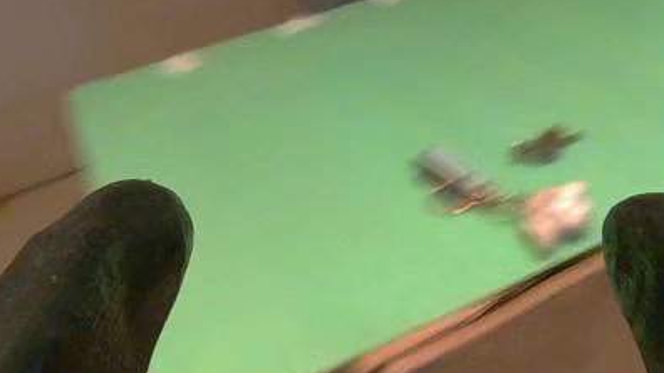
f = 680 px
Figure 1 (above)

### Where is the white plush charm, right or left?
Right.

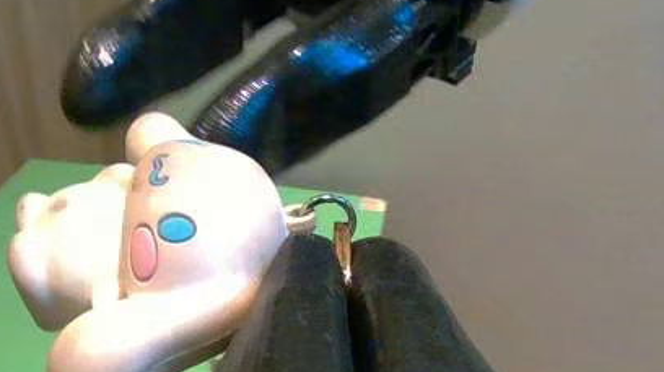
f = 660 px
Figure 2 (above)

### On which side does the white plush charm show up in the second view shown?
Left.

